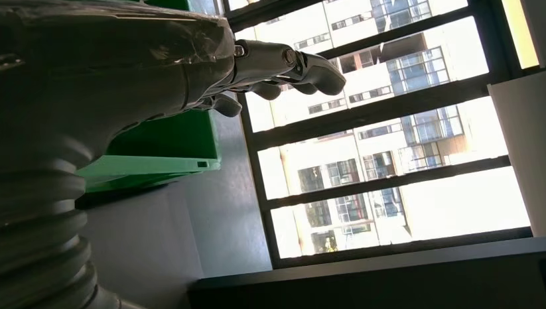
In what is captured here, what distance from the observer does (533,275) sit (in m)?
0.306

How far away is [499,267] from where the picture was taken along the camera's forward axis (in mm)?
314

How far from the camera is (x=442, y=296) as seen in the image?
328 millimetres

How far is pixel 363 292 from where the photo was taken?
13.80 inches

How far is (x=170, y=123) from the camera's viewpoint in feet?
1.398

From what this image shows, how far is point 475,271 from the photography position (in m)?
0.320

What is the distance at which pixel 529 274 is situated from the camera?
307mm

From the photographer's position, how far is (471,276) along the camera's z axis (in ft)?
1.054

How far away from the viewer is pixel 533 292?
0.306m

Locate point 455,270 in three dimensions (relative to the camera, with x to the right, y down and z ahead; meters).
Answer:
(0.210, 0.134, 0.325)
